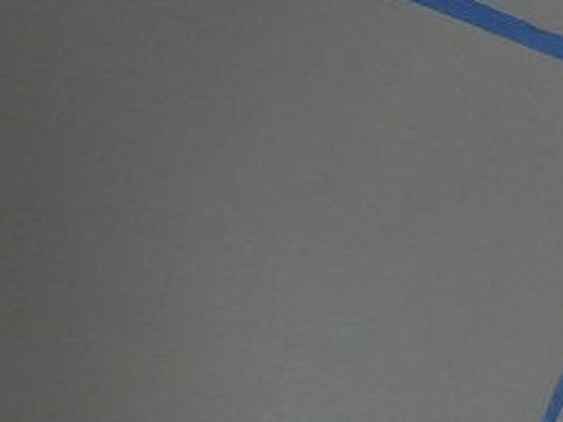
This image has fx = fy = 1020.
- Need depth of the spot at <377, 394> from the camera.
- About 0.489 meters
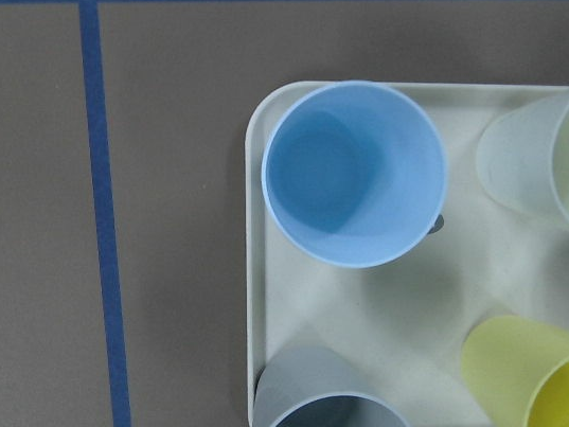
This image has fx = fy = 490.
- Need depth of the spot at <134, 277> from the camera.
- About 0.276 meters
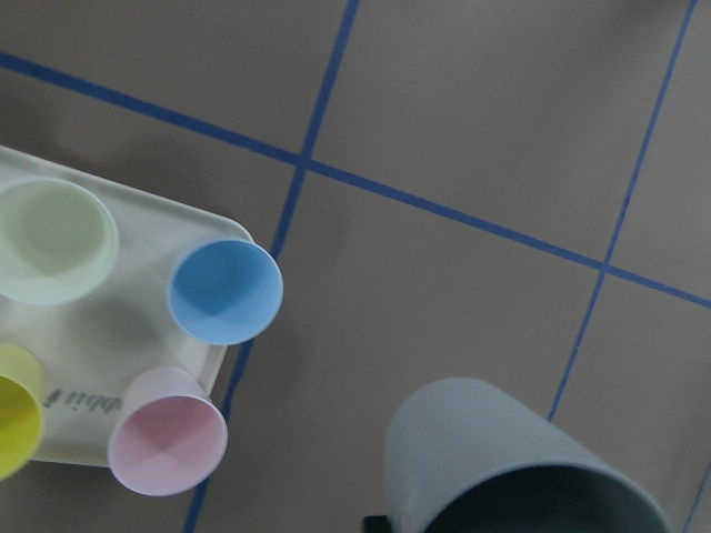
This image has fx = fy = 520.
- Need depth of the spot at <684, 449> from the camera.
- About 0.770 meters
